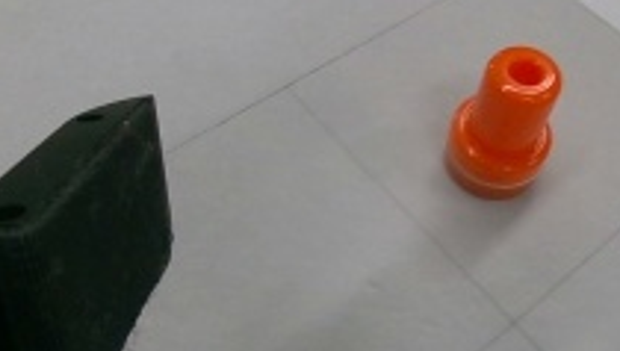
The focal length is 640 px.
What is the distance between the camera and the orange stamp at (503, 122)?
It's 149 mm away.

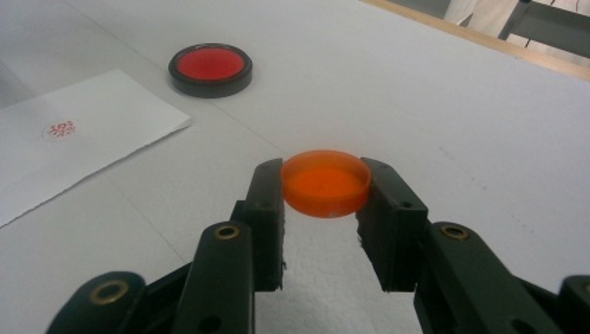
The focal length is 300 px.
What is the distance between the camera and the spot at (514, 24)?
It's 1280 mm away.

